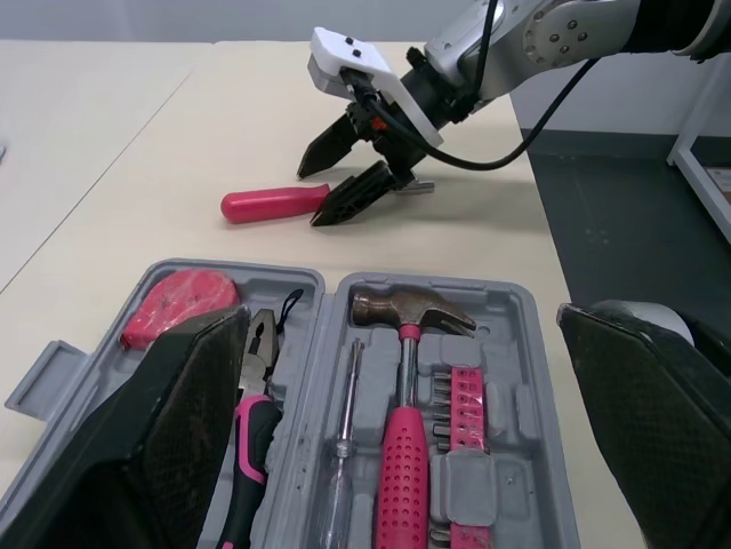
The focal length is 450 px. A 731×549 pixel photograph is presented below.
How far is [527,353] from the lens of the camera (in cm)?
24.7

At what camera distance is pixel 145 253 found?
327 mm

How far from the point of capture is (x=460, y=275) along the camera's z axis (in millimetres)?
309

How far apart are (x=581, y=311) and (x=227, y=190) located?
1.110 ft

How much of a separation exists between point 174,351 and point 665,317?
36.1 cm

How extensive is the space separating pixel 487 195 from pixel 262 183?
0.189 metres

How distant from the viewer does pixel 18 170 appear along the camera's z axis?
1.344 ft

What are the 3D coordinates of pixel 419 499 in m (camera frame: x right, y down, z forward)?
(0.022, 0.097, 0.196)

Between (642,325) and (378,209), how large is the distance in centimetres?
28.9

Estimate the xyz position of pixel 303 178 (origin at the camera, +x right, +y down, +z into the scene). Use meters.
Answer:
(-0.056, -0.083, 0.388)

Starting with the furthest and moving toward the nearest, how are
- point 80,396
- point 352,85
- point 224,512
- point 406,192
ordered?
point 406,192 > point 352,85 > point 80,396 > point 224,512

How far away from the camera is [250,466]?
206 millimetres

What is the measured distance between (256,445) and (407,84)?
24.9 cm

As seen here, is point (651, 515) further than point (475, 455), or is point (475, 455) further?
point (475, 455)

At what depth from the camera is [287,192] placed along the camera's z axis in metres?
0.349

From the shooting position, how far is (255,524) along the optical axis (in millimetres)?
191

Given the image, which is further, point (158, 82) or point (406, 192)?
point (158, 82)

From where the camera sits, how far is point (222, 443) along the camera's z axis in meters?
0.082

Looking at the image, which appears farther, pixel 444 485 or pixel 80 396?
pixel 80 396

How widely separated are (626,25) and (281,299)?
26.6 cm

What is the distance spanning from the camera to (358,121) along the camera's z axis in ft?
1.006

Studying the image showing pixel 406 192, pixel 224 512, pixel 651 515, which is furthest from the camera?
pixel 406 192

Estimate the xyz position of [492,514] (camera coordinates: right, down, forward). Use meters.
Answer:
(0.053, 0.100, 0.190)
